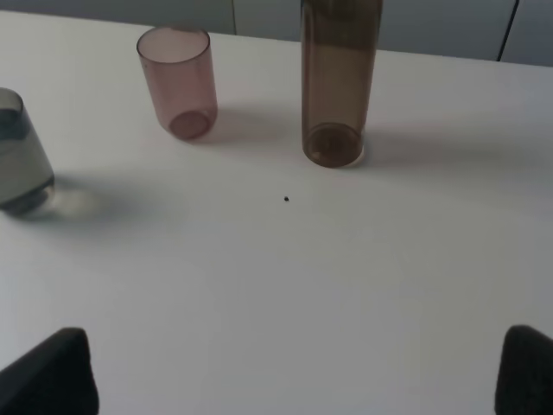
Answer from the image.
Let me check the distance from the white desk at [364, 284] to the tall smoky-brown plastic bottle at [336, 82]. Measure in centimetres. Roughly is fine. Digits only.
16
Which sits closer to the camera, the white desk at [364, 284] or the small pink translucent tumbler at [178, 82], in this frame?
white desk
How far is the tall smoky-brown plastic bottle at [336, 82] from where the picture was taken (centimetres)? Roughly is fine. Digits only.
41
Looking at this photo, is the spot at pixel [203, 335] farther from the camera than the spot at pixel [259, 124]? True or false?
False.
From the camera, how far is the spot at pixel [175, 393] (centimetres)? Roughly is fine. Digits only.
35
